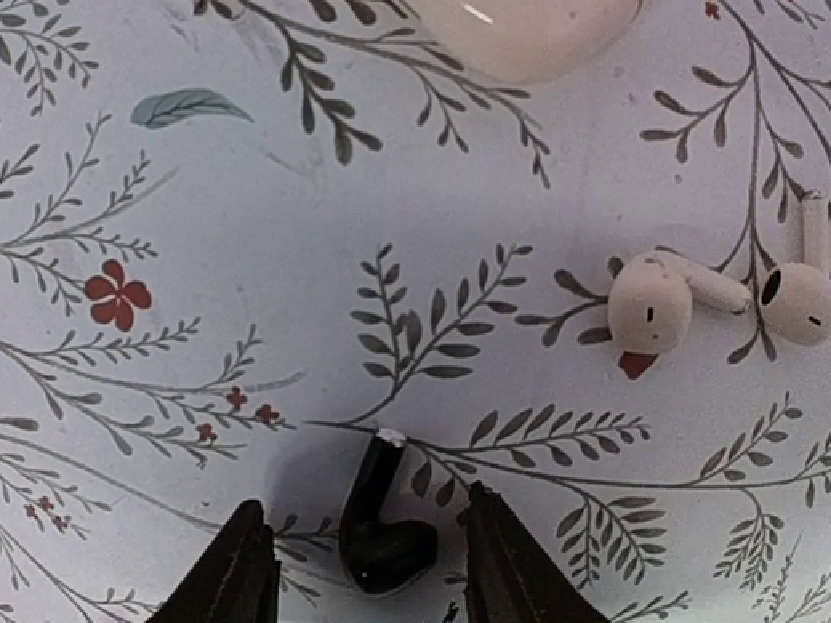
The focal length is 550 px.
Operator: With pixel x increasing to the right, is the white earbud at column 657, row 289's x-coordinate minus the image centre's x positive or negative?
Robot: positive
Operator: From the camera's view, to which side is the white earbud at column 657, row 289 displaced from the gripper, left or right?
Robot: right
